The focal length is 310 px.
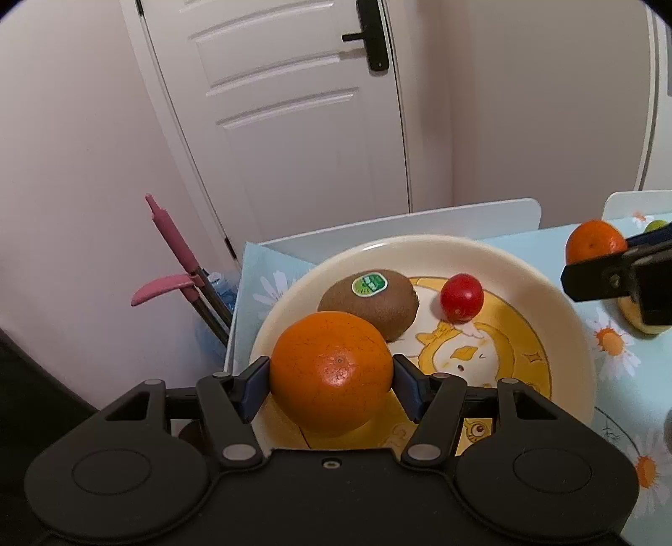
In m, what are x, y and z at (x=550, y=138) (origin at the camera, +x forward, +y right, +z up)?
(0.485, 0.462, 0.322)

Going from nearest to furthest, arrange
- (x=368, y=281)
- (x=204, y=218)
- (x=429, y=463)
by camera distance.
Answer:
1. (x=429, y=463)
2. (x=368, y=281)
3. (x=204, y=218)

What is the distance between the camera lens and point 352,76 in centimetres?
84.1

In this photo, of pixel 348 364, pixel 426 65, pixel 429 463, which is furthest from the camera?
pixel 426 65

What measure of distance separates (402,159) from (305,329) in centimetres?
108.8

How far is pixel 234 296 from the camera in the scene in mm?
783

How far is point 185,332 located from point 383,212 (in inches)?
34.02

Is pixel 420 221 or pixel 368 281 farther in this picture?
pixel 420 221

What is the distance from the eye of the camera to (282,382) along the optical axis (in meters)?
0.127

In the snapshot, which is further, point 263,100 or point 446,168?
point 446,168

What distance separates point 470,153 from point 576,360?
3.207ft

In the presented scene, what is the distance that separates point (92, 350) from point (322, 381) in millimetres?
627

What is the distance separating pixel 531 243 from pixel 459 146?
91.1cm

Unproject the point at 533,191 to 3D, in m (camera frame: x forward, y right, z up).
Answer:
(0.619, 0.488, 0.240)

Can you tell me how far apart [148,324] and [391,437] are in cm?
77.5

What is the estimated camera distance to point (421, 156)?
1054 millimetres

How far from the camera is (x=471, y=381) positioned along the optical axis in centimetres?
16.8

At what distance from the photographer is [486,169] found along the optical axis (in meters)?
0.830

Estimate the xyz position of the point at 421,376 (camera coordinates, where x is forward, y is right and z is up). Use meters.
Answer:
(0.112, 0.034, -0.032)

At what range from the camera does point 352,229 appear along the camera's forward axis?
9.66 inches

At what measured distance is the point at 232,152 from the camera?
3.257 feet

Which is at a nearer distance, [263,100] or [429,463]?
[429,463]

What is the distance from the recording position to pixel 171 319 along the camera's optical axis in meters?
0.849
